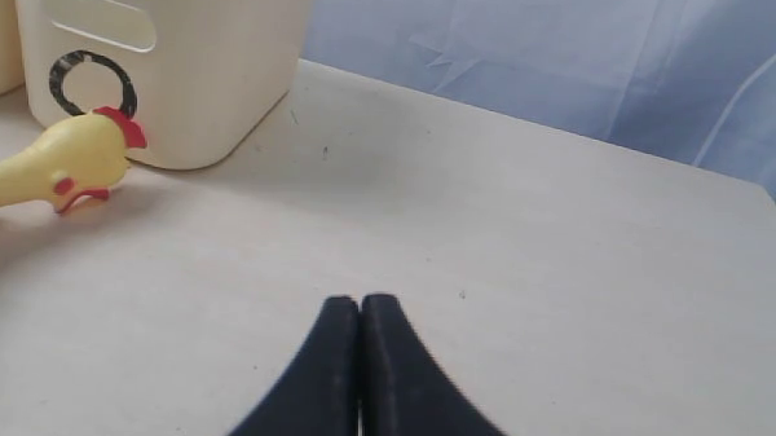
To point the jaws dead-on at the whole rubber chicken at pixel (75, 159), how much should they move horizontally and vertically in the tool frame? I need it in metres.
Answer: It's 0.17 m left and 0.05 m down in the gripper's frame.
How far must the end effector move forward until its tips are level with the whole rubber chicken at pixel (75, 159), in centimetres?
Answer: Still 26 cm.
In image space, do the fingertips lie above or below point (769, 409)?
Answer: The fingertips appear above point (769, 409) in the photo.
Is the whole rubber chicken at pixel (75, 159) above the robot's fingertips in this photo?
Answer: Yes.
